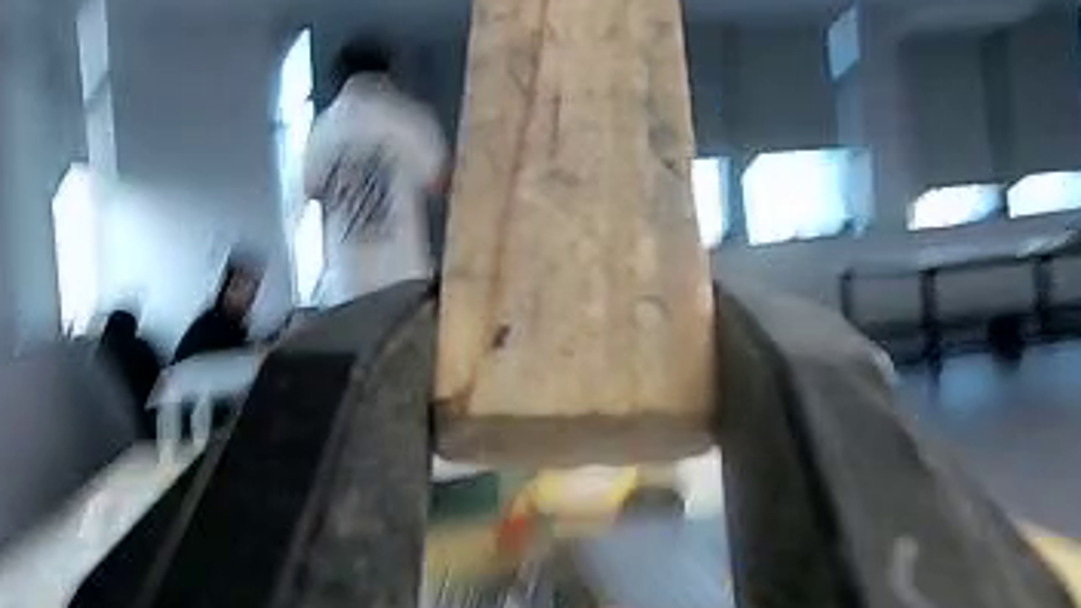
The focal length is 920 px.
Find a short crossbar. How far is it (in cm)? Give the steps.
Location: (575, 23)
Edge pixels: (465, 89), (689, 89)
Size in pixels = 689 - 465 = 224 px
Actual size ~ 2.8 cm
Depth = focal length * actual size / size in pixels = 920 * 2.8 / 224 = 11.5 cm
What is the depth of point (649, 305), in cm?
9.8
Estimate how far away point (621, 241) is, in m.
0.10
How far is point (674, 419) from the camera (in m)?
0.09
